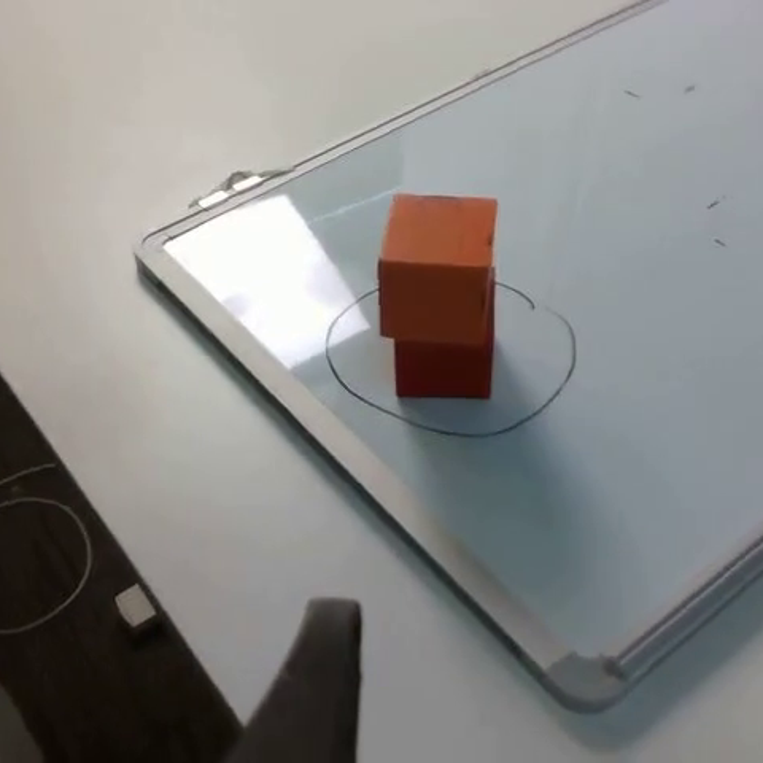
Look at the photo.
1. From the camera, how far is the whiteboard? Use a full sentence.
The camera's distance to the whiteboard comes out to 65 centimetres.
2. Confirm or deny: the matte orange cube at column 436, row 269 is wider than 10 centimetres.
No.
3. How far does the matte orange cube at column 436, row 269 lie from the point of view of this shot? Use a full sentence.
Looking through the camera, the matte orange cube at column 436, row 269 is about 44 centimetres away.
